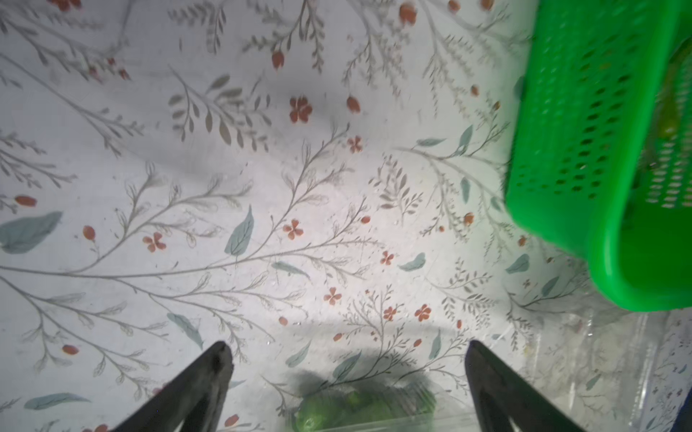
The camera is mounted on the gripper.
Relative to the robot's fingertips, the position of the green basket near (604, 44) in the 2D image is higher.
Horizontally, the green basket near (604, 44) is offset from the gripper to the right.
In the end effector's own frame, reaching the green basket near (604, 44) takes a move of 0.169 m right, 0.111 m up and 0.126 m forward.
